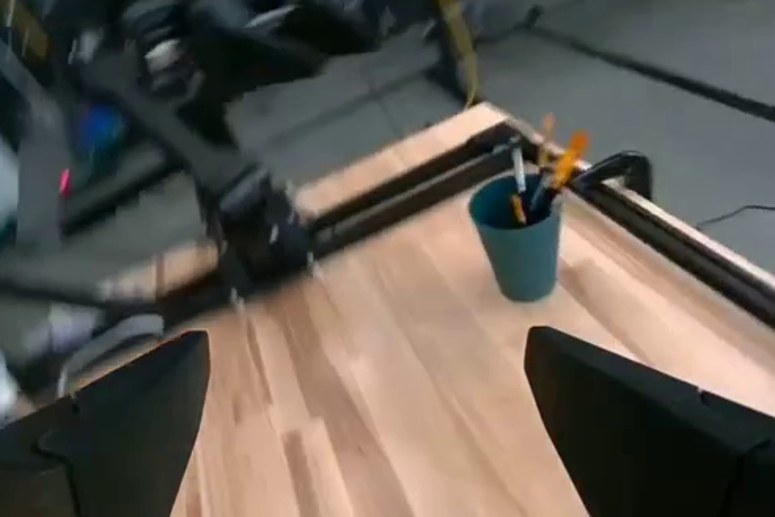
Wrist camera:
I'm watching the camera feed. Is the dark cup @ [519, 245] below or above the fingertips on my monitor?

above

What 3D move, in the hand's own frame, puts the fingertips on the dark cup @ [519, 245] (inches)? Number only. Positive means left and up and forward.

-6.1, -3.6, 12.8

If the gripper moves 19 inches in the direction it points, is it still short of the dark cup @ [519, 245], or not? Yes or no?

no

